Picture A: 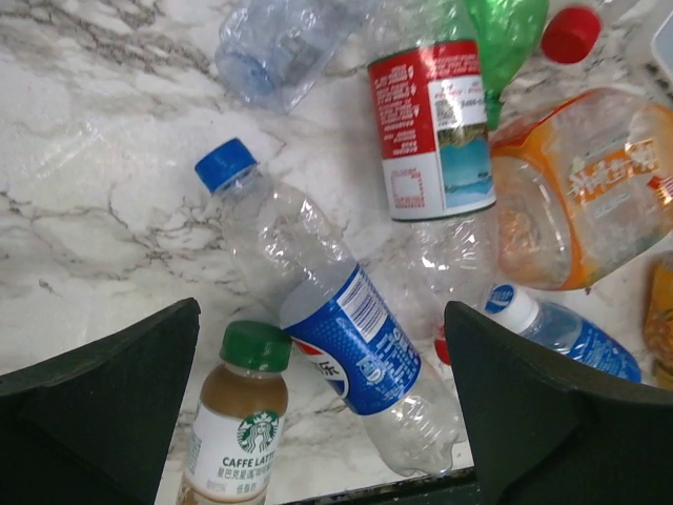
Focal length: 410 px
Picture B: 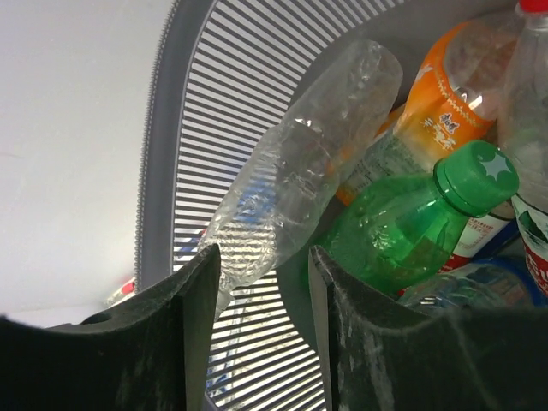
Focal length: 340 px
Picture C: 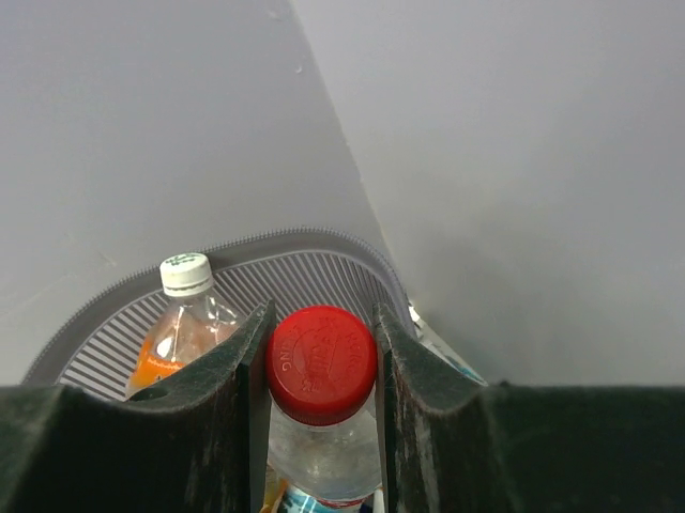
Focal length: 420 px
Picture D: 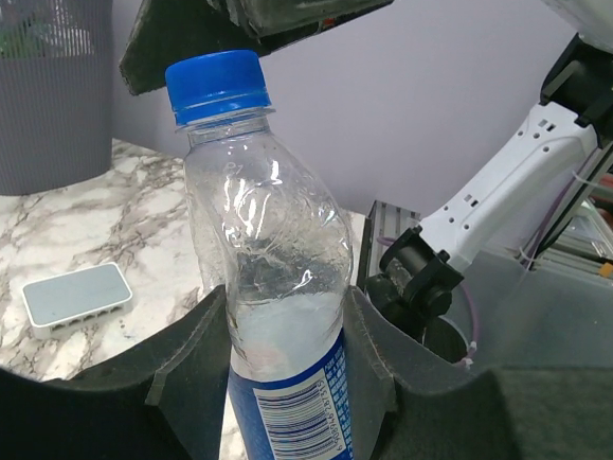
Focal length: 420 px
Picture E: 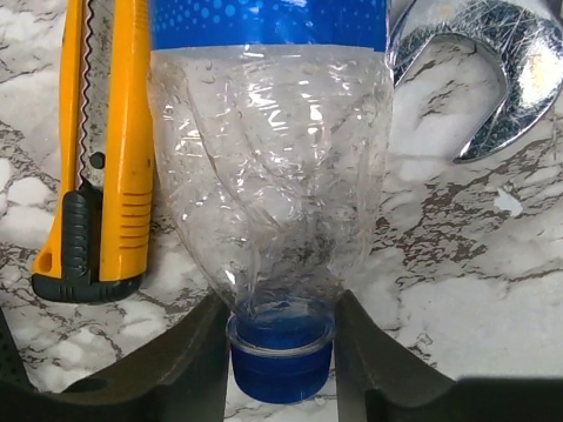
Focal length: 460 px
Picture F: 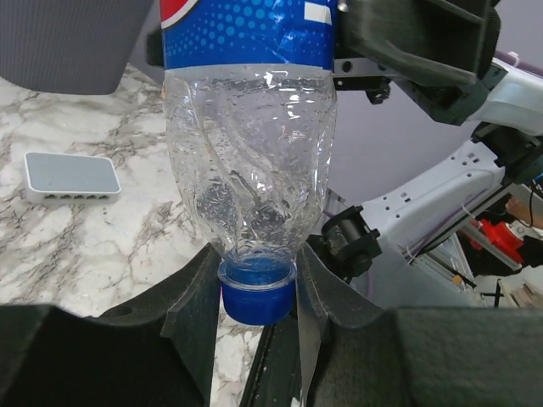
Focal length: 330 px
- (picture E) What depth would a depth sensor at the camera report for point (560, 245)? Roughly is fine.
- Roughly 0.13 meters.
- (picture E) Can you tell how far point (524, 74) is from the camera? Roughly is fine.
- 0.12 meters.
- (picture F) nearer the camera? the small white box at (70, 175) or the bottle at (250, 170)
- the bottle
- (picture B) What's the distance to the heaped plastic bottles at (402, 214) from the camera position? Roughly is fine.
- That's 0.17 meters.
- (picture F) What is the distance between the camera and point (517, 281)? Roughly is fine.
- Looks like 2.18 meters.
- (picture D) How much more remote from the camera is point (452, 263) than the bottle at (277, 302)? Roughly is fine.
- 0.33 meters behind.
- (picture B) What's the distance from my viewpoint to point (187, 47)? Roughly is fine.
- 0.19 meters or so.
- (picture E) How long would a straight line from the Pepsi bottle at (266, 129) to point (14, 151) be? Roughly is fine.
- Best guess: 0.12 meters.
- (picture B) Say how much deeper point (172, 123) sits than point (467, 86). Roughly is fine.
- 0.03 meters.
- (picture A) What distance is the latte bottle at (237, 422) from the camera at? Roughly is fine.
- The depth is 0.22 meters.
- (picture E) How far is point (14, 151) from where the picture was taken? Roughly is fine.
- It's about 0.17 meters away.
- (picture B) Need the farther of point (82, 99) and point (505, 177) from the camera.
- My answer is point (82, 99).
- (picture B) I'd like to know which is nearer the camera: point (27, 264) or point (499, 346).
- point (499, 346)
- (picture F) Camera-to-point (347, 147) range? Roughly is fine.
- I'd estimate 0.76 meters.
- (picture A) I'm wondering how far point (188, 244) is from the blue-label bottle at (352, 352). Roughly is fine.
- Around 0.12 meters.
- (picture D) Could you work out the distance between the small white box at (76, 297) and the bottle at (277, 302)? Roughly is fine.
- approx 0.42 meters
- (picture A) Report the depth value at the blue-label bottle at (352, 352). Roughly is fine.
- It's about 0.23 meters away.
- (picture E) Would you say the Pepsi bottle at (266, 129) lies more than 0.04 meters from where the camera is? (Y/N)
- Y
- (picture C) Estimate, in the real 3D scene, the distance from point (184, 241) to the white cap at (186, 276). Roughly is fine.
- Close to 0.09 meters.
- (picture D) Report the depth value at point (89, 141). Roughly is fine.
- Somewhere near 0.64 meters.
